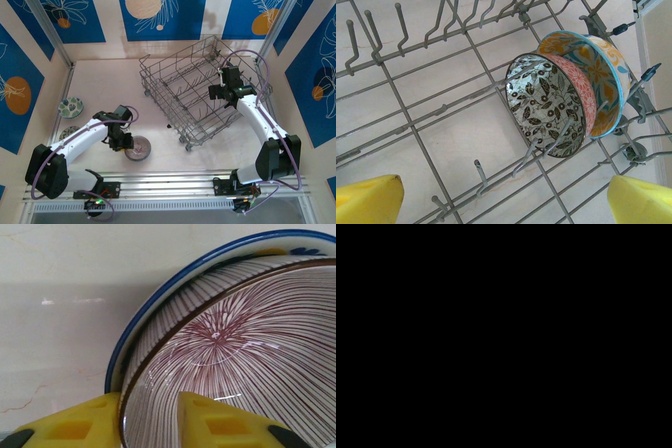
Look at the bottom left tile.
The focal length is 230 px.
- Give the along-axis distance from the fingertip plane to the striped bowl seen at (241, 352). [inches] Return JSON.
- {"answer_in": 1.8}
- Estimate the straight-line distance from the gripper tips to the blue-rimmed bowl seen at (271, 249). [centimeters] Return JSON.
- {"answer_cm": 7.2}
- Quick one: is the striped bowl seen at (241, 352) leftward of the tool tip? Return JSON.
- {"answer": false}
